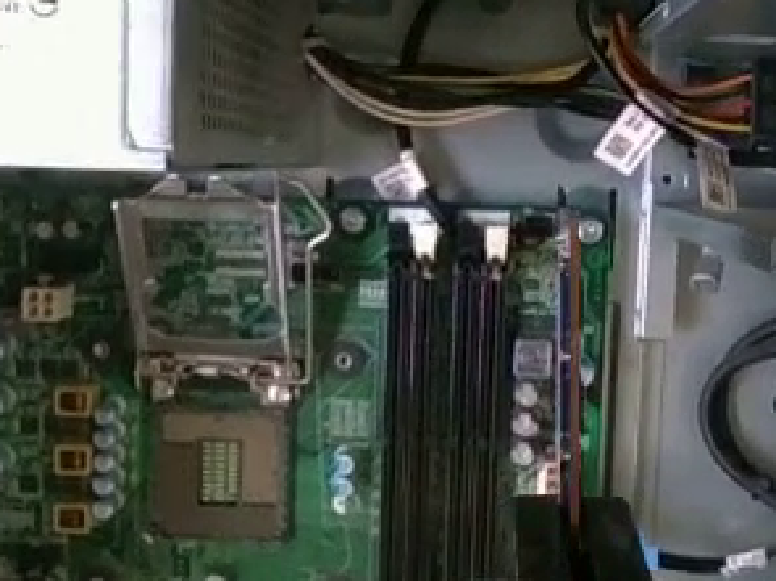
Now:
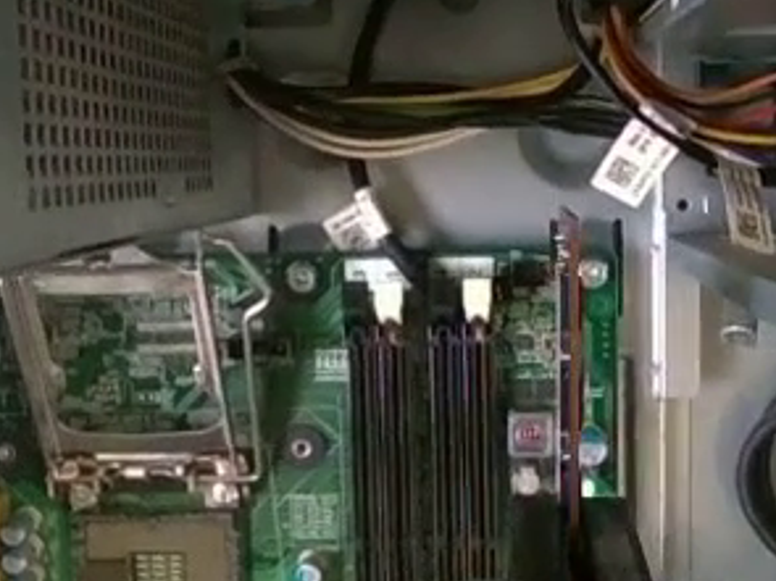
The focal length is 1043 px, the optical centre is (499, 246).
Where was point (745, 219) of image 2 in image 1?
[714, 187]
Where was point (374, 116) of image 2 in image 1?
[422, 92]
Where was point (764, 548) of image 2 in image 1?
[718, 468]
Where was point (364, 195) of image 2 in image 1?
[408, 156]
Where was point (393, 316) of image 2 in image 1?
[427, 253]
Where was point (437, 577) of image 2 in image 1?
[449, 471]
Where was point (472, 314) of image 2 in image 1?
[491, 254]
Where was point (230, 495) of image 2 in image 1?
[283, 395]
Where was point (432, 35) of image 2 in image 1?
[471, 29]
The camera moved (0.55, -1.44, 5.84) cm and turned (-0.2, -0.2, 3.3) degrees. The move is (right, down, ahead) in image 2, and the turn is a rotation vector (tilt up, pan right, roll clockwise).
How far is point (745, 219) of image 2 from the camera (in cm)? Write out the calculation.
Match in image 1: (714, 187)
Lens distortion: small
Corrected for the turn = (714, 187) rotated by (0.2, 0.2, -3.3) degrees = (714, 171)
Disparity in y = 171 - 219 = -48 px
Pixels from centre = 171 - 246 = -75 px
Depth = (focal length * move down - pixels from centre * move ahead) / disparity = (1043 * (-1.44) - (-75) * 5.84) / (-48) = (-1501.92 - (-438)) / (-48) = -1063.92 / (-48) = 22.2 cm
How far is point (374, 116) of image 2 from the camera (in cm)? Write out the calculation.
Match in image 1: (422, 92)
Lens distortion: small
Corrected for the turn = (422, 92) rotated by (0.2, 0.2, -3.3) degrees = (417, 93)
Disparity in x = 417 - 374 = 43 px
Pixels from centre = 417 - 499 = -82 px
Depth = (focal length * move right - pixels from centre * move ahead) / disparity = (1043 * 0.55 - (-82) * 5.84) / 43 = (573.65 - (-478.88)) / 43 = 1052.53 / 43 = 24.5 cm
